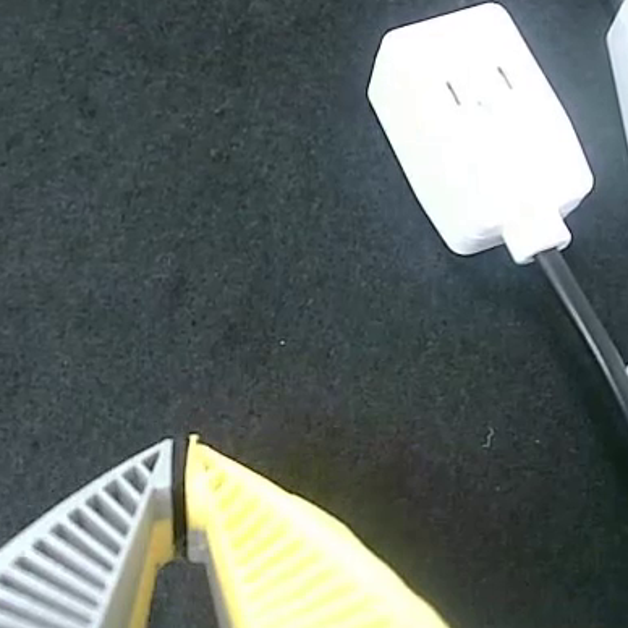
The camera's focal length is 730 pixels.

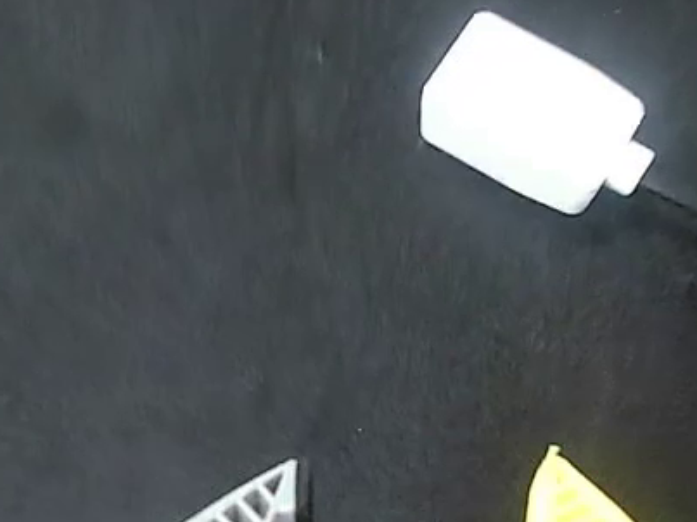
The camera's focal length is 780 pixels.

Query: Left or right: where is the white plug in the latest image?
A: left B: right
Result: B
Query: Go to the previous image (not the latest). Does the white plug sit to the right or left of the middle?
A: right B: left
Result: A
